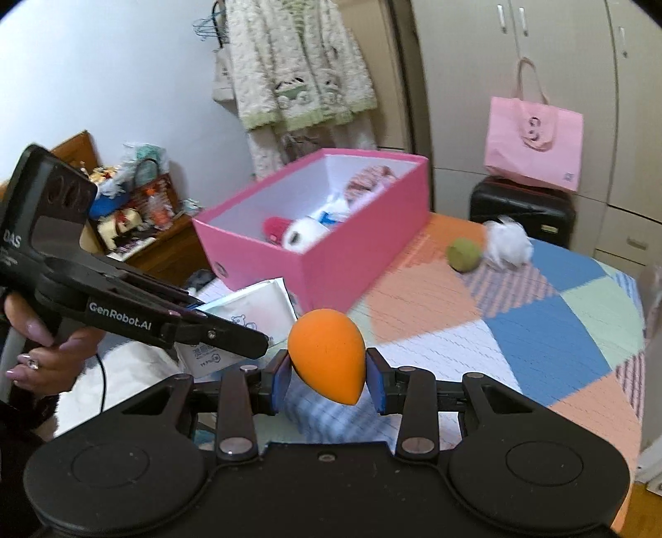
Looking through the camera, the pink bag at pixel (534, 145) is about 0.704 m away.
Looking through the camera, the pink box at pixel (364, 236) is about 0.336 m away.
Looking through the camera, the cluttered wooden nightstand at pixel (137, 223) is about 1.104 m away.
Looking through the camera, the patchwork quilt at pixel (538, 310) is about 0.296 m away.
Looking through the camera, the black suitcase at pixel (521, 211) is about 0.770 m away.
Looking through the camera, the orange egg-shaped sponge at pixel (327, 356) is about 0.133 m away.
